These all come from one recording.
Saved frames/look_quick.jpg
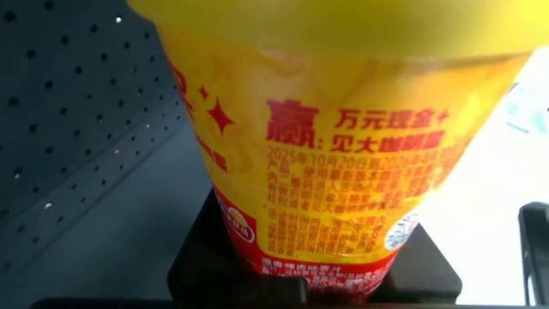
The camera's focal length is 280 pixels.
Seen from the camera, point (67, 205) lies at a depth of 26.4 centimeters.
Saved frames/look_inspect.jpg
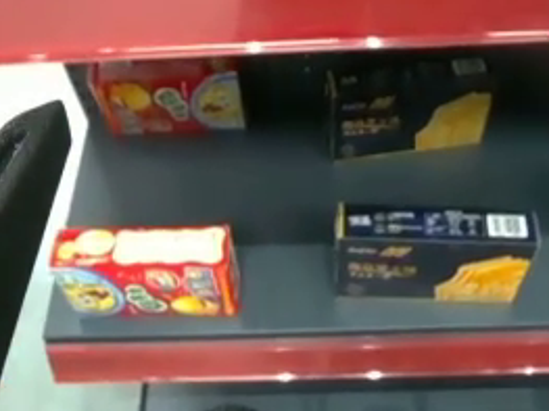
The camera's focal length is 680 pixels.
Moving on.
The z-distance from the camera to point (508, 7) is 27.7 centimeters.
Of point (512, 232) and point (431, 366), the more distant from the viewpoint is point (431, 366).
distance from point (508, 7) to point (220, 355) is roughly 47.7 centimeters
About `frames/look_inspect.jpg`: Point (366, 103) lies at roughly 64.5 centimeters from the camera.
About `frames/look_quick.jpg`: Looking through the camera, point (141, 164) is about 34.1 centimeters away.
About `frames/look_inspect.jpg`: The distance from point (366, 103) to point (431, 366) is 25.5 centimeters.
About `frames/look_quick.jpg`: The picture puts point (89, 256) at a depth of 26.7 centimeters.
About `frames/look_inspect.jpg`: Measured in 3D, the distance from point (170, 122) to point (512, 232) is 37.0 centimeters.
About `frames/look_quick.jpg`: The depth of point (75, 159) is 25.2 centimeters.
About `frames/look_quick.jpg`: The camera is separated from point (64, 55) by 20.5 centimeters.
